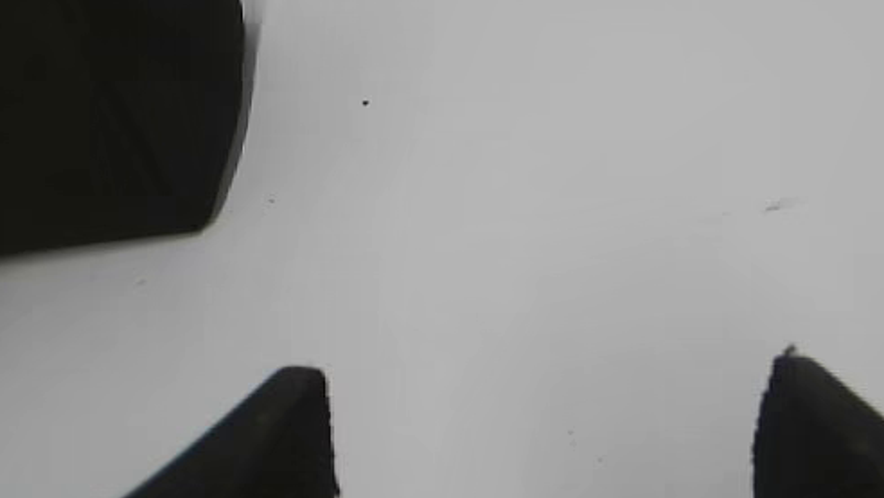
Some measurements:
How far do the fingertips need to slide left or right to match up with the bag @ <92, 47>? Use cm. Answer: left 17.4 cm
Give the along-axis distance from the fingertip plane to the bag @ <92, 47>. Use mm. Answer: 257 mm
